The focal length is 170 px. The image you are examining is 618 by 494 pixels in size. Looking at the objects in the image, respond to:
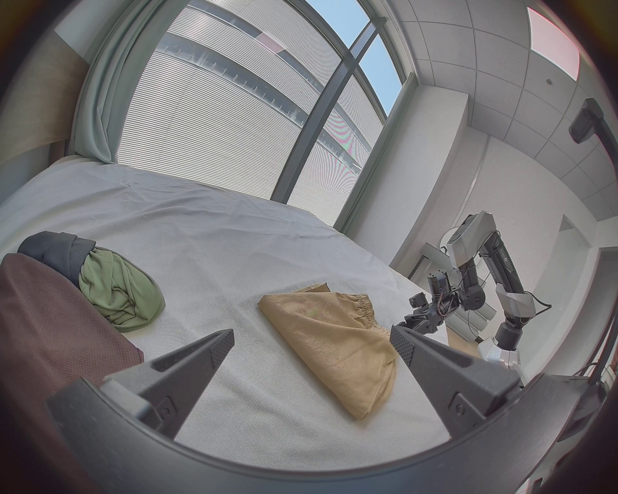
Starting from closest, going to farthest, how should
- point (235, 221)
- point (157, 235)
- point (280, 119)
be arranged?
1. point (157, 235)
2. point (235, 221)
3. point (280, 119)

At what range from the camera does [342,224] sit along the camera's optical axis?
2137mm

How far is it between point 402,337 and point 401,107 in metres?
2.765

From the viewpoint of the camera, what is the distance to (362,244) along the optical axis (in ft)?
7.009

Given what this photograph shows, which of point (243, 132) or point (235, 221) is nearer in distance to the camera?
point (235, 221)

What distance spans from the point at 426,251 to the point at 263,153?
234.5 cm

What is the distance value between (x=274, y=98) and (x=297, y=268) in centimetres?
131.5

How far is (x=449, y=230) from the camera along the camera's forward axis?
6.660 feet

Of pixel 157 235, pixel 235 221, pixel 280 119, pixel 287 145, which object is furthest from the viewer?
pixel 287 145

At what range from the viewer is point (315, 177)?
163.5 cm

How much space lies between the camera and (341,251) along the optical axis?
35.72 inches

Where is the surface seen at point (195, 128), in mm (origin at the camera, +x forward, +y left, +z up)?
(769, 701, 738)

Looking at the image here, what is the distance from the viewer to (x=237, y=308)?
25.7 centimetres

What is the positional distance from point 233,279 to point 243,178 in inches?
45.52

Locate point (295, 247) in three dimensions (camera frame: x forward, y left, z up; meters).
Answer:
(0.630, 0.052, 0.000)

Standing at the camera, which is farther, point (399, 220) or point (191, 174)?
point (399, 220)

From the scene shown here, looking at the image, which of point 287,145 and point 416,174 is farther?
point 416,174

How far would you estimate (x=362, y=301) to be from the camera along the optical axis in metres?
0.383

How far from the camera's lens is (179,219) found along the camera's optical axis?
39.8 centimetres

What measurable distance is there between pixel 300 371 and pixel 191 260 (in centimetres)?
28.7

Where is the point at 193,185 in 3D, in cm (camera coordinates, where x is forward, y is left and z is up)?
(75.2, 61.7, 33.2)

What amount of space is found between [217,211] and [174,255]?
35.9 cm

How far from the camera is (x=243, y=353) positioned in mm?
195
